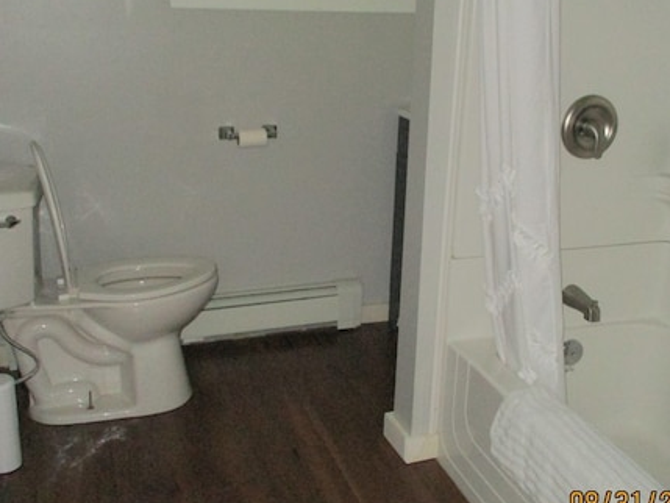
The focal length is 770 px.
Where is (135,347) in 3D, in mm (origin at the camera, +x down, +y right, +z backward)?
(304, -633, -2483)

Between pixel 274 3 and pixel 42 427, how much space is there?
1593mm

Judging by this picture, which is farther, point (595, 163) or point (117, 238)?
point (117, 238)

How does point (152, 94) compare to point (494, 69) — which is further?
point (152, 94)

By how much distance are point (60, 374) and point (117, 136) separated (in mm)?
815

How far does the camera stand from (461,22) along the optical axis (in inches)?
74.0

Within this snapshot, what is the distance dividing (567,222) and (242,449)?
1.17m

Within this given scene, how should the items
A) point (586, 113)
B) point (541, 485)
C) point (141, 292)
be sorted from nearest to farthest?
point (541, 485), point (586, 113), point (141, 292)

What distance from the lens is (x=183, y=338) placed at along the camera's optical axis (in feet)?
9.60

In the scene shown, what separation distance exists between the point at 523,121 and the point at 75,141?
5.20ft

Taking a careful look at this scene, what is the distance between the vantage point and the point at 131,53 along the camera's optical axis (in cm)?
261

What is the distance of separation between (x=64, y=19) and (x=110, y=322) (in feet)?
3.26

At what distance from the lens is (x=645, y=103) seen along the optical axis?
6.89ft

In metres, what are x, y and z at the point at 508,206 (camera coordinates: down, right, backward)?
(-0.11, 0.42, -1.84)

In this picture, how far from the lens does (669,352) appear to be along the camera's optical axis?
7.38 feet

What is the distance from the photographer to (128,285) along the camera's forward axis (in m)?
2.61

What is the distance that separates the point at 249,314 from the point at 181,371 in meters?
0.43

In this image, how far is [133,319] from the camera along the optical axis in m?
2.39

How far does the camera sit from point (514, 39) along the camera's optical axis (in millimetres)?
1717

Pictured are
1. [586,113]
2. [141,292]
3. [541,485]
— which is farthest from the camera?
[141,292]

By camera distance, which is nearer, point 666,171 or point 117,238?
point 666,171

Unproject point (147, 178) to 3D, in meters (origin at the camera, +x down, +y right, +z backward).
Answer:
(-0.26, -0.66, -2.75)

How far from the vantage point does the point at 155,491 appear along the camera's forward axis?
2160 mm
